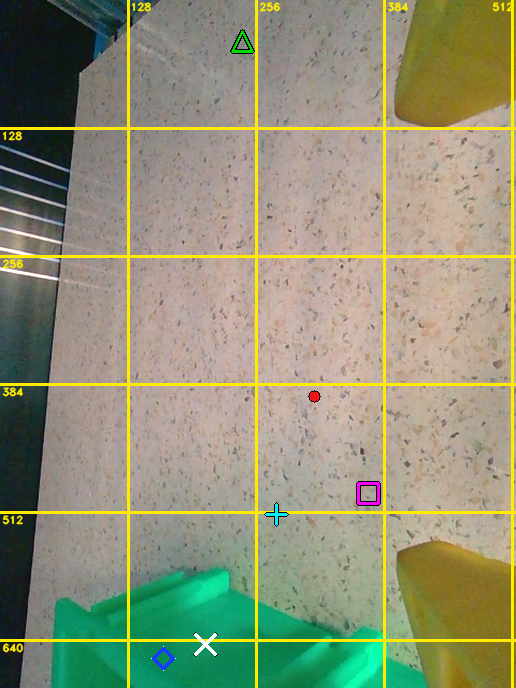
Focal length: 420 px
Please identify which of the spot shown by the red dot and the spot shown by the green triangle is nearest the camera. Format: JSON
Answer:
{"value": "spot shown by the red dot"}
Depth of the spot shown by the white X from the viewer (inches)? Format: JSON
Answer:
{"value_in": 6.5}
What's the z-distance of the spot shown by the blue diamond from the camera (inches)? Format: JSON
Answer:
{"value_in": 6.0}
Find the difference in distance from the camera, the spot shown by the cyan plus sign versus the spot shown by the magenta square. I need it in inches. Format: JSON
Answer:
{"value_in": 1.3}
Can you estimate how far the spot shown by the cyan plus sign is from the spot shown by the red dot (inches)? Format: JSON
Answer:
{"value_in": 2.5}
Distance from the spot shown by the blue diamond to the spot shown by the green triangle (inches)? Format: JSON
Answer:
{"value_in": 12.6}
